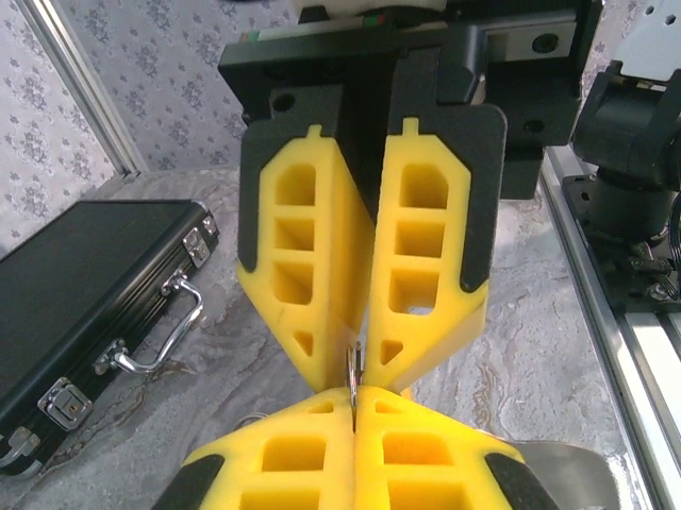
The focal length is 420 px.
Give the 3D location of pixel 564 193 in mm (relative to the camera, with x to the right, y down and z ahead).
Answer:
(243, -69, 461)

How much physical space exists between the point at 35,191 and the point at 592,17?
2.552 ft

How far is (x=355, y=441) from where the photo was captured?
0.07 metres

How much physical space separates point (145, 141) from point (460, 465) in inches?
34.59

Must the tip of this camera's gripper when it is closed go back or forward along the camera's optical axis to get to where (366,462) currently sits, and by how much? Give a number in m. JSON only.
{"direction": "back", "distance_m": 0.031}

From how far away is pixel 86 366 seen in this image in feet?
1.13

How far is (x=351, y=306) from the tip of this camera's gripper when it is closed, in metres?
0.03

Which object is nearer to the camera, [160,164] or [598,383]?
[598,383]

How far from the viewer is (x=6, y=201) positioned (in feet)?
1.99

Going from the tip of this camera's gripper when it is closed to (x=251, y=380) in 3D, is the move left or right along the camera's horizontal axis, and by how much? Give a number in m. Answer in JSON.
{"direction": "left", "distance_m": 0.080}

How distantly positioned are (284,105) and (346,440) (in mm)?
86

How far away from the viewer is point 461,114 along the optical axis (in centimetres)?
9.2

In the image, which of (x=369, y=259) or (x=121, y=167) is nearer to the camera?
(x=369, y=259)

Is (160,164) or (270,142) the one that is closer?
(270,142)

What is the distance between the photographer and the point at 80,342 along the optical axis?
340 millimetres

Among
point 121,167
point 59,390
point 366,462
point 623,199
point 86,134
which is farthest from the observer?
point 121,167

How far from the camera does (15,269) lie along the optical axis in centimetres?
43.2

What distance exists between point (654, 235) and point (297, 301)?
383 millimetres

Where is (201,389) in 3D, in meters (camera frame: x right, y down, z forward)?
(-0.122, 0.113, 0.351)

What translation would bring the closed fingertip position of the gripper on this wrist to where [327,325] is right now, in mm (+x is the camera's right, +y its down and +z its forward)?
(-6, -18, 6)

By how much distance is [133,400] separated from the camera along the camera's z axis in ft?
1.17

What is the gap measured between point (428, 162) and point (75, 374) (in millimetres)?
357

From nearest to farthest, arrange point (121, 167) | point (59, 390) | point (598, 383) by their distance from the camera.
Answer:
point (598, 383) < point (59, 390) < point (121, 167)

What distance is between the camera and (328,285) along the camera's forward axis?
0.324 feet

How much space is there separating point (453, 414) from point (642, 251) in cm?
22.5

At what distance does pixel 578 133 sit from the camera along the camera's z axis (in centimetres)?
33.4

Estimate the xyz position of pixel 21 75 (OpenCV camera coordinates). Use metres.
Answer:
(-0.501, -0.279, 0.639)
